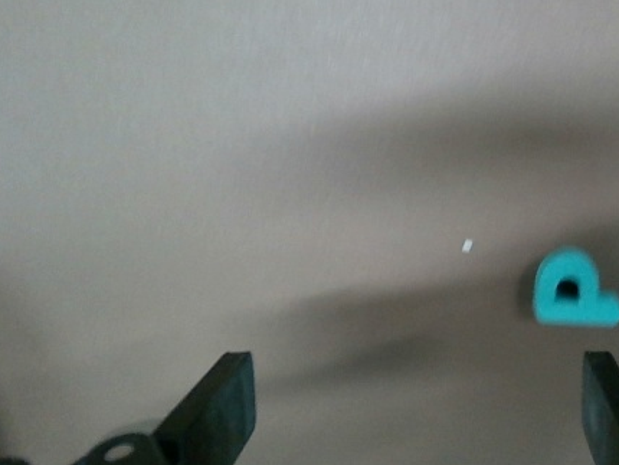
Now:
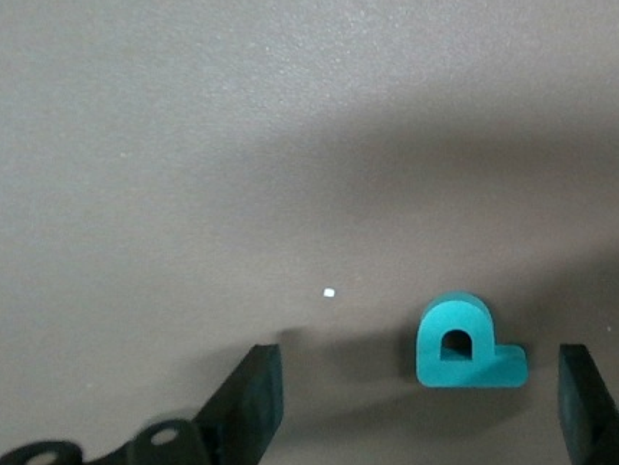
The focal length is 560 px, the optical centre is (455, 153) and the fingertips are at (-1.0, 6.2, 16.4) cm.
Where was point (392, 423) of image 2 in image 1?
[509, 352]
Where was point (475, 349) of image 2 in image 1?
[582, 293]
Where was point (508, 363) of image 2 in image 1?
[608, 307]
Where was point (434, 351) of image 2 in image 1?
[549, 294]
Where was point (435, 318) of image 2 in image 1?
[551, 267]
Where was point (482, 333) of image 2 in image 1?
[589, 281]
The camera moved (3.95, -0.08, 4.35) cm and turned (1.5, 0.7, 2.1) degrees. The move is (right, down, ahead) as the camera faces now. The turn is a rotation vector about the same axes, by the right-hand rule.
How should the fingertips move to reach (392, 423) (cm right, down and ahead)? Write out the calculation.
Same point in image 1: (509, 352)
Lens distortion: small
Corrected for the turn = (509, 352) rotated by (-1.5, -0.7, -2.1) degrees = (510, 366)
Disparity in x = 510 - 392 = 118 px
Pixels from centre = 510 - 455 = 55 px
Depth = (focal length × move right - pixels from centre × move ahead) / disparity = (560 × 3.95 - 55 × 4.35) / 118 = (2212 - 239.25) / 118 = 1972.75 / 118 = 16.7 cm
Right of the camera = (x - centre x) × depth / focal length = (392 - 455) × 16.7 / 560 = -1.9 cm
Down from the camera = (y - centre y) × depth / focal length = (423 - 153) × 16.7 / 560 = 8.1 cm
Offset = (right, down, depth) - fingertips = (-1.9, 8.1, 16.7) - (-1.0, 6.2, 16.4) = (-0.9, 1.9, 0.3) cm
Between the fingers? no
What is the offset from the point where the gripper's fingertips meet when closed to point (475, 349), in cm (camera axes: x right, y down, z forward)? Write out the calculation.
Same point in image 1: (582, 293)
Lens distortion: small
Corrected for the turn = (582, 293) rotated by (-1.5, -0.7, -2.1) degrees = (581, 304)
Disparity in x = 581 - 475 = 106 px
Pixels from centre = 581 - 455 = 126 px
Depth = (focal length × move right - pixels from centre × move ahead) / disparity = (560 × 3.95 - 126 × 4.35) / 106 = (2212 - 548.1) / 106 = 1663.9 / 106 = 15.7 cm
Right of the camera = (x - centre x) × depth / focal length = (475 - 455) × 15.7 / 560 = 0.6 cm
Down from the camera = (y - centre y) × depth / focal length = (349 - 153) × 15.7 / 560 = 5.5 cm
Offset = (right, down, depth) - fingertips = (0.6, 5.5, 15.7) - (-1.0, 6.2, 16.4) = (1.6, -0.7, -0.7) cm
Between the fingers? yes
